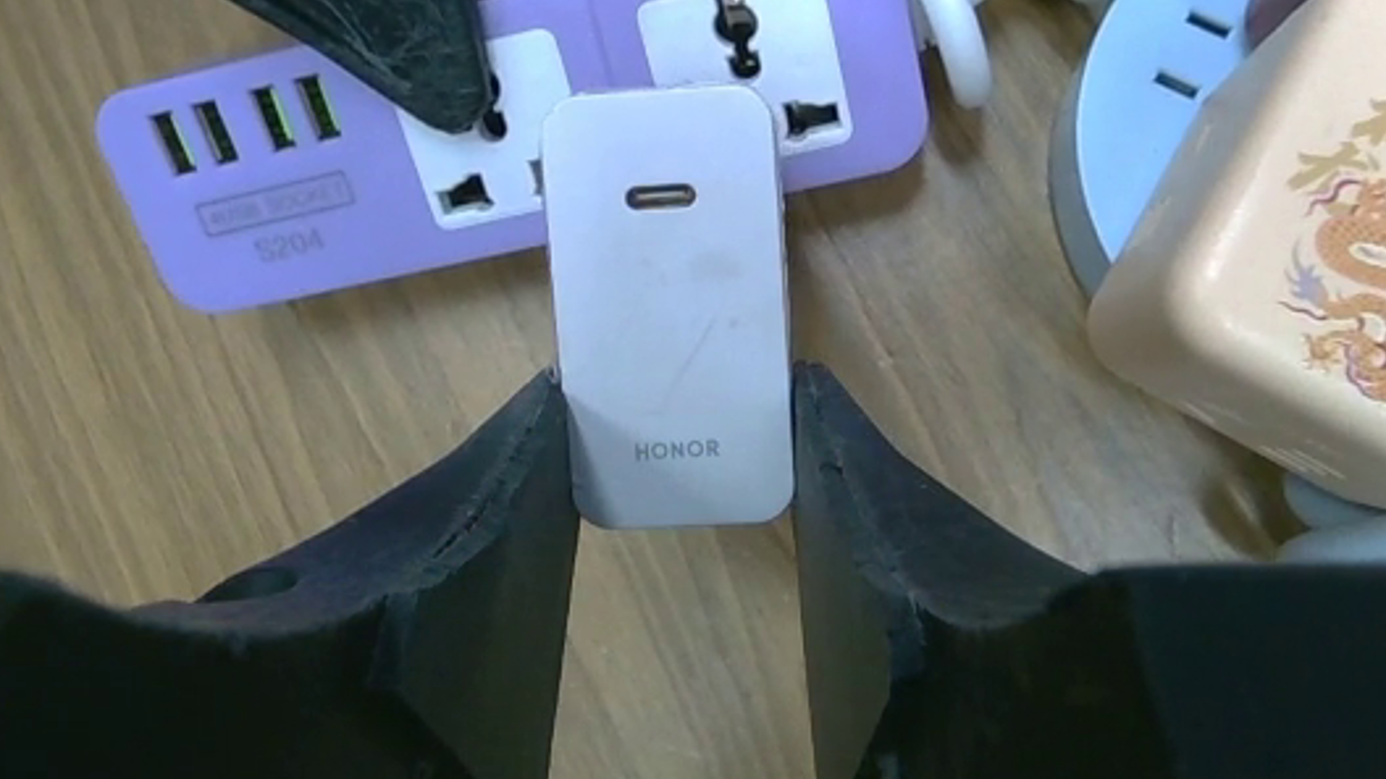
**Question:** In the picture, is the cream dragon-printed cube socket further left or further right than the white rectangular HONOR charger plug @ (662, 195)?
**Answer:** right

**Question:** Fingers open to 1.7 inches. Is the white rectangular HONOR charger plug narrow enough for them? Answer yes or no.
**Answer:** yes

